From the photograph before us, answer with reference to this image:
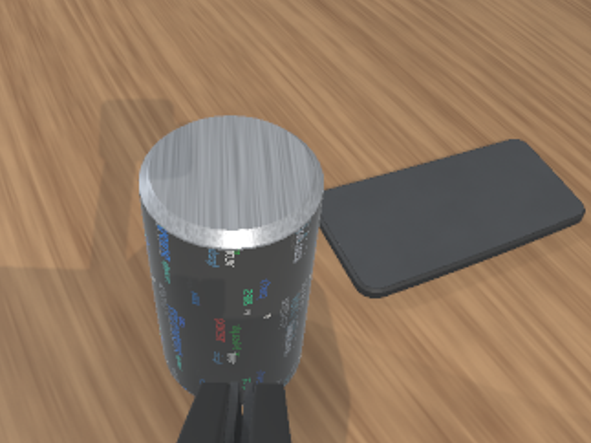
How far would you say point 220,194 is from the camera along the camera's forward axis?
0.744 ft

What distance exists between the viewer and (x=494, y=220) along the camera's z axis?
384 millimetres

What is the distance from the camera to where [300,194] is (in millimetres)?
230

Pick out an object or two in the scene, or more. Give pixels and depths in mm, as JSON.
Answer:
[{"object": "phone", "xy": [443, 216], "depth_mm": 384}, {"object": "can", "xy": [231, 248], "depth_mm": 217}]

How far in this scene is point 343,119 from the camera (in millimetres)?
450

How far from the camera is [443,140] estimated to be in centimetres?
44.3

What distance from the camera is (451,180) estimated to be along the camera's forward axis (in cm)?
40.5

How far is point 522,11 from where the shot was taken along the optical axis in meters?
0.573

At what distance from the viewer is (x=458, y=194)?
39.7 cm
